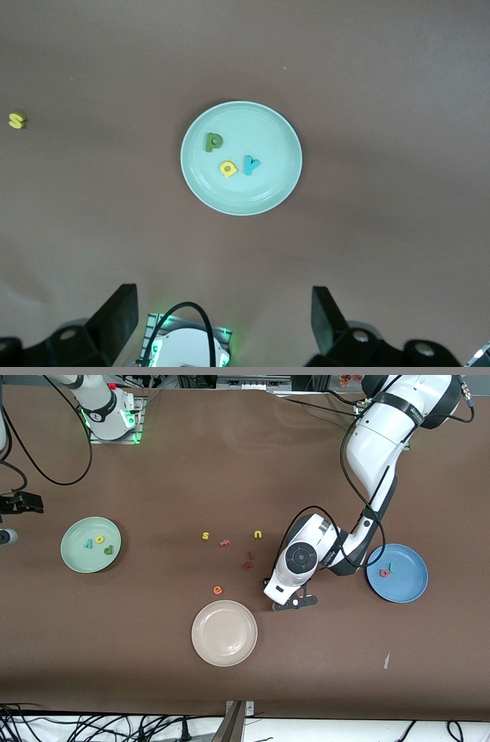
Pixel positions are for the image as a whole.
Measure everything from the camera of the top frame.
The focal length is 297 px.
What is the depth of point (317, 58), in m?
0.439
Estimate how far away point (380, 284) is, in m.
0.612
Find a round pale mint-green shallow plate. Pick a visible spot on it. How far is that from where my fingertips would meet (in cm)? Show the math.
Where the fingertips would meet: pixel (227, 292), depth ≈ 16.4 cm
Round pale mint-green shallow plate: pixel (241, 157), depth ≈ 50.2 cm
Ahead = object depth - fingertip depth = 50.2 - 16.4 = 33.8 cm
Right of the fingertips ≈ 0.2 cm
Down from the fingertips ≈ -10.5 cm
Total distance = √(ahead² + right² + down²) = √(33.8² + 0.2² + (-10.5)²) = 35.4 cm
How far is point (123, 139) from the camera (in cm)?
49.9
